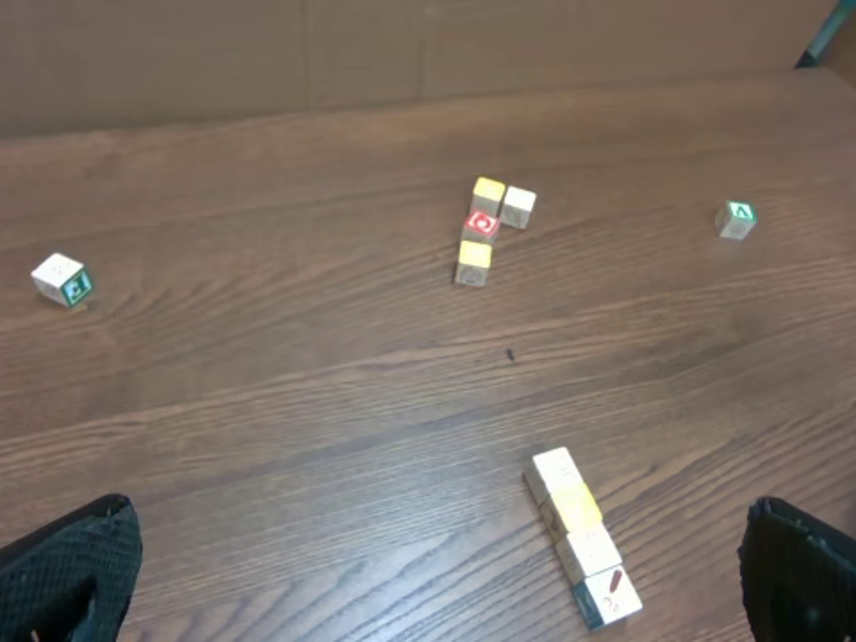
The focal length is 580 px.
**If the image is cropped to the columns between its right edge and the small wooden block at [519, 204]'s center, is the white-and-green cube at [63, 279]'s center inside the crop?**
No

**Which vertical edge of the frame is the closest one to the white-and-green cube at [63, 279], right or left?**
Left

